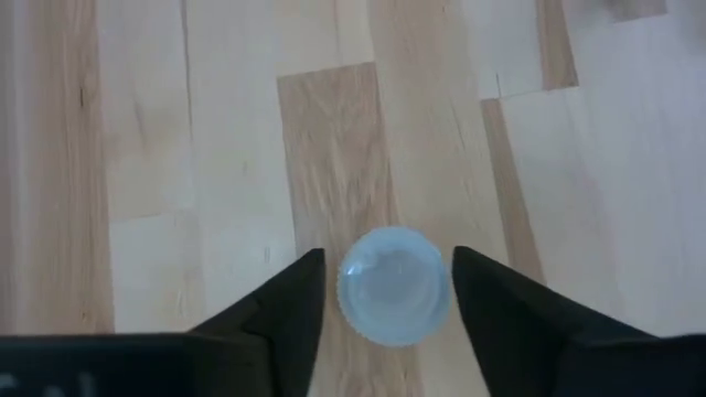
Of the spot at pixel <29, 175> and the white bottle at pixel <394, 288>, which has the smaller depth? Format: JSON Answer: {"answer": "white bottle at pixel <394, 288>"}
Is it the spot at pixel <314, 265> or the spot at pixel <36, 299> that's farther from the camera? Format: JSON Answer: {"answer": "spot at pixel <36, 299>"}
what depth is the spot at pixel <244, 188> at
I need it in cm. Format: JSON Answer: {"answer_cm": 16.4}
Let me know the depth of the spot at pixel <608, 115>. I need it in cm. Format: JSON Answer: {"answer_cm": 15.5}
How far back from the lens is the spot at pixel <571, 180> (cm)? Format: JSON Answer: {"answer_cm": 15.4}
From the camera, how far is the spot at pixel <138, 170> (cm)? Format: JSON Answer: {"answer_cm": 16.9}
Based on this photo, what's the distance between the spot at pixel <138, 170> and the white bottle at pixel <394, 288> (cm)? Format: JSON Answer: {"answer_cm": 14.1}
